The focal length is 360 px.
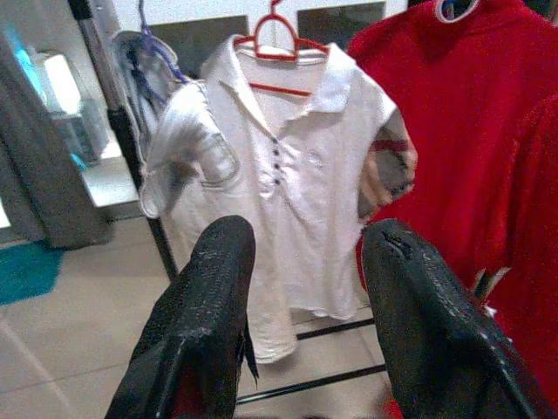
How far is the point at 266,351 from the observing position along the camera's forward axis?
0.605 meters

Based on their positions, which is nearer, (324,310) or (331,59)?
(331,59)

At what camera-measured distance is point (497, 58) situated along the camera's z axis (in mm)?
520

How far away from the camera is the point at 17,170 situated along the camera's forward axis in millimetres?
1128

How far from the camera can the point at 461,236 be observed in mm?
658

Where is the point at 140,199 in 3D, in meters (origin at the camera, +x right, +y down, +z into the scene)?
(-0.211, -0.015, 0.531)

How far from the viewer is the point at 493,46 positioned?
0.516m

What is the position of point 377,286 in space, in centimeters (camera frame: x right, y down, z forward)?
(2.4, 2.0, 9.0)

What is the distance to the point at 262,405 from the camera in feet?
2.826

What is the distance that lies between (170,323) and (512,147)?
63.9cm

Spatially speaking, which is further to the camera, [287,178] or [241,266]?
[287,178]

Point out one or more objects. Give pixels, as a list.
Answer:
- red hanger (281, 27)

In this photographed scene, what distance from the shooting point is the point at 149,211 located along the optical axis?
54.3 centimetres

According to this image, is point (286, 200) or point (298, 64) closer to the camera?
point (298, 64)

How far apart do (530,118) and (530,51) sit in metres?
0.093

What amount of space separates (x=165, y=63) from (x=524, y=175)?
573 mm

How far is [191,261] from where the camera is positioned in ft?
0.255

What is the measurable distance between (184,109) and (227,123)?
0.205 meters
